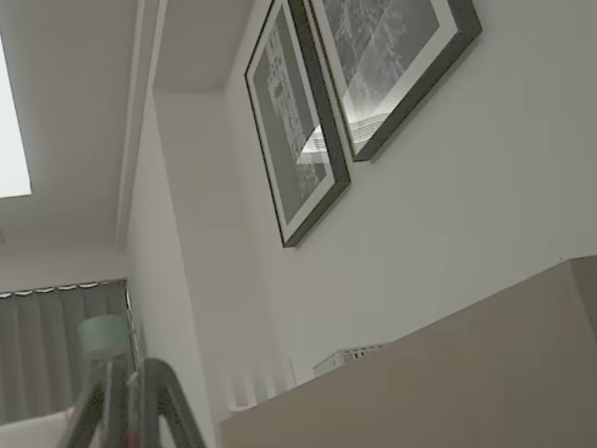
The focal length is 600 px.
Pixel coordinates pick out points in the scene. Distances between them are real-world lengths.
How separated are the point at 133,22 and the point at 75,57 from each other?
28.7 centimetres

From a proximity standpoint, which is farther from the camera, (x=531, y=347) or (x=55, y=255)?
(x=55, y=255)

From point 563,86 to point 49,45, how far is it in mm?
1924

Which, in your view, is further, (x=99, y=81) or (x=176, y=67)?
(x=99, y=81)

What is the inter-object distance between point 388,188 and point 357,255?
0.672 feet

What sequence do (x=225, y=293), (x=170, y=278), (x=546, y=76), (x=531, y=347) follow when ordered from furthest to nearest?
(x=170, y=278) → (x=225, y=293) → (x=546, y=76) → (x=531, y=347)

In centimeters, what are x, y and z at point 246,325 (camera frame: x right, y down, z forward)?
(-16.9, 34.1, 206.9)

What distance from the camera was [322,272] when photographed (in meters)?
1.723

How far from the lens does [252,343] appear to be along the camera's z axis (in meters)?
2.046

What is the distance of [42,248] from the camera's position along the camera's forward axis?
3913mm

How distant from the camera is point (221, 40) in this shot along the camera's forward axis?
2.203 m

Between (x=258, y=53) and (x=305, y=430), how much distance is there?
1207 millimetres

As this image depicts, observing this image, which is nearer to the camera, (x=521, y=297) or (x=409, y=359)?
(x=521, y=297)

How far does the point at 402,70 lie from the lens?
4.165 ft

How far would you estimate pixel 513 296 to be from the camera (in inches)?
26.00

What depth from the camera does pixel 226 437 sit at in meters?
1.839

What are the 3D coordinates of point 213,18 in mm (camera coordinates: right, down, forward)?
(-284, -663, 2093)

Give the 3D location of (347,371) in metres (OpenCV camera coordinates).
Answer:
(0.080, 0.240, 1.011)

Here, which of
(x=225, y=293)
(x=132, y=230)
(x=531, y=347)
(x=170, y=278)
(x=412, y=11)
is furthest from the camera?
(x=132, y=230)

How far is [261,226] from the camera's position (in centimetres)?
215.3

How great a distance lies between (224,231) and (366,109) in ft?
3.045

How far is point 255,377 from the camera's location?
1969mm

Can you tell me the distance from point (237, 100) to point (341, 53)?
0.867m
